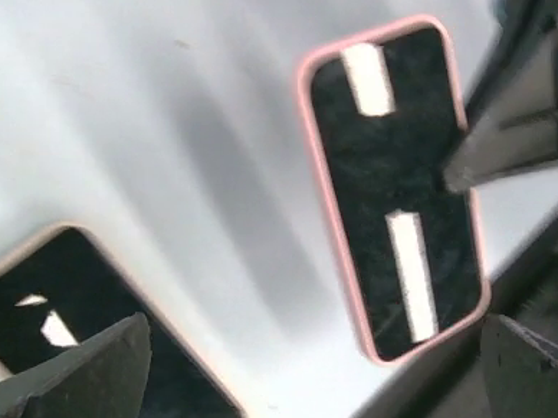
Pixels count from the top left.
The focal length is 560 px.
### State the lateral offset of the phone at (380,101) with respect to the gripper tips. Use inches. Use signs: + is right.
1.1

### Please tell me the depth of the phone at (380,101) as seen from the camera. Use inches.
9.2

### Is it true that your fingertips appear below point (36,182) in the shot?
yes

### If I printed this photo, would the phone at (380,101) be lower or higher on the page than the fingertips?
higher

